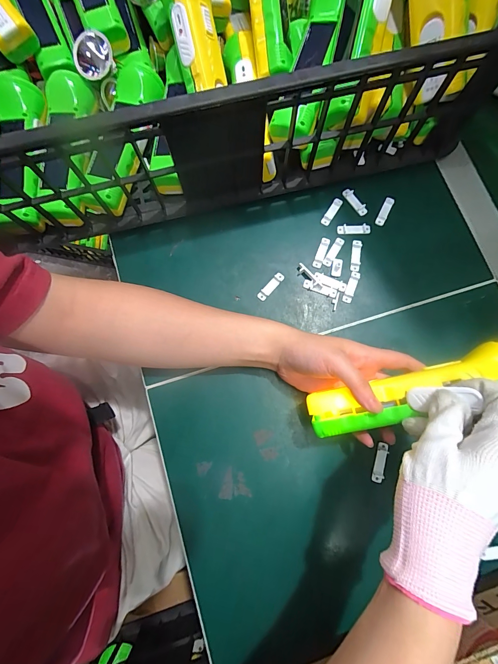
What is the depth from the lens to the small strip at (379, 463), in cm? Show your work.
Opposite edges: (384, 442), (376, 483)
Real size across the view ≈ 4.0 cm
Size in pixels = √((384 - 376)² + (483 - 442)²) = 42 px
Focal length ≈ 310 px
Depth = focal length · real size / size in pixels = 310 · 4.0 / 42 = 29.5 cm
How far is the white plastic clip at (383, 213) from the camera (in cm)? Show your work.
Opposite edges: (392, 197), (378, 226)
Real size across the view ≈ 3.7 cm
Size in pixels = √((392 - 378)² + (226 - 197)²) = 32 px
Depth = focal length · real size / size in pixels = 310 · 3.7 / 32 = 35.8 cm
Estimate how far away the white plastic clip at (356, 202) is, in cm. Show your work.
Opposite edges: (345, 189), (365, 214)
Real size across the view ≈ 3.8 cm
Size in pixels = √((365 - 345)² + (214 - 189)²) = 32 px
Depth = focal length · real size / size in pixels = 310 · 3.8 / 32 = 36.8 cm
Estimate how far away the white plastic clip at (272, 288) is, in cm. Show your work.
Opposite edges: (282, 274), (259, 299)
Real size across the view ≈ 3.8 cm
Size in pixels = √((282 - 259)² + (299 - 274)²) = 34 px
Depth = focal length · real size / size in pixels = 310 · 3.8 / 34 = 34.6 cm
